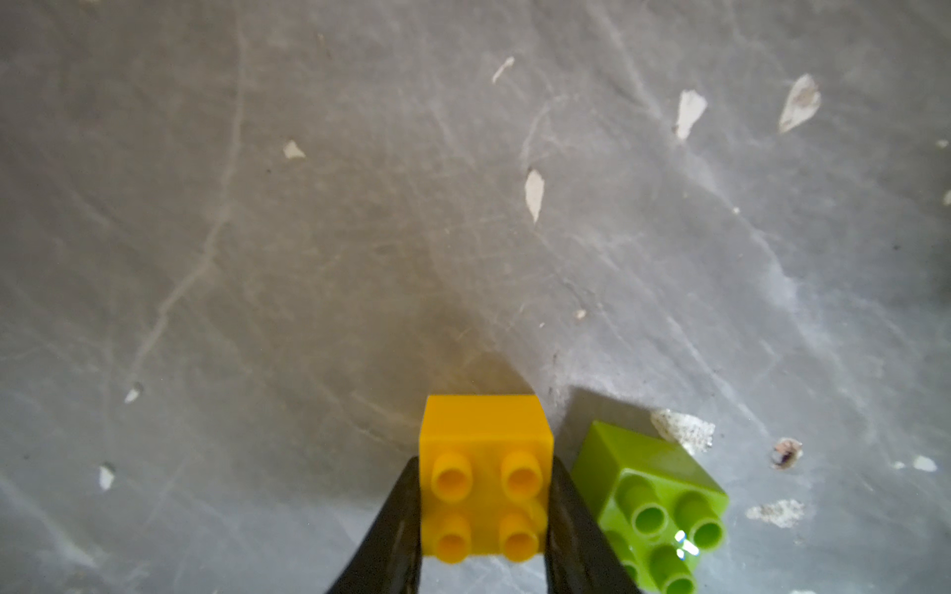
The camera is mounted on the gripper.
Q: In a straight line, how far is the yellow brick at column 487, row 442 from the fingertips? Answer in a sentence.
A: The separation between the fingertips and the yellow brick at column 487, row 442 measures 23 millimetres.
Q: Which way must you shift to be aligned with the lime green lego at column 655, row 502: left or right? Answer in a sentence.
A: To bring the tool in line with the lime green lego at column 655, row 502, nudge it right.
